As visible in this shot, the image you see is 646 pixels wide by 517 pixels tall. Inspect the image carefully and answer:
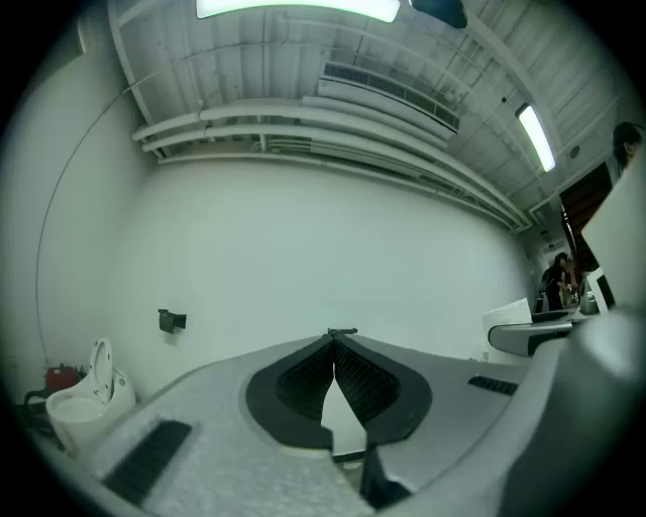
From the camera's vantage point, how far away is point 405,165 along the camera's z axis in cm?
133.1

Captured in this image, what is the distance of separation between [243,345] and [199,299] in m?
0.432

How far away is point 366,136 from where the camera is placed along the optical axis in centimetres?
109.4

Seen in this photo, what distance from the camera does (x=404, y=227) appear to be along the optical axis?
1.313 meters

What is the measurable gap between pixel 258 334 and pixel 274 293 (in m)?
0.278

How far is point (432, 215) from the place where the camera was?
1.460m

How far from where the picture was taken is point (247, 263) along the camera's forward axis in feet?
3.176

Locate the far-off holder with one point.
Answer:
(341, 331)

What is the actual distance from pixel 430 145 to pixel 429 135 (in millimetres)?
94

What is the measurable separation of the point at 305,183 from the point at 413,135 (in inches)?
42.14

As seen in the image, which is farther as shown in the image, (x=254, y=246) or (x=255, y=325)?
(x=254, y=246)

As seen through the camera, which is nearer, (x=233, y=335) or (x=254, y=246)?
(x=233, y=335)

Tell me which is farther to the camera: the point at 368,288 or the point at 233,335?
the point at 368,288

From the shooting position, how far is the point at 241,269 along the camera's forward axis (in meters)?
0.948

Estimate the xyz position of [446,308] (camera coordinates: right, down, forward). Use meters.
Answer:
(1.100, 0.461, 1.136)

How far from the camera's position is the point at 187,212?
992mm

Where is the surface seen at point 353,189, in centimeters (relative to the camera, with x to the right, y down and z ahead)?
(26.3, -64.6, 134.6)

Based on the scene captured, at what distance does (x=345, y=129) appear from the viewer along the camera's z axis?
1047 mm
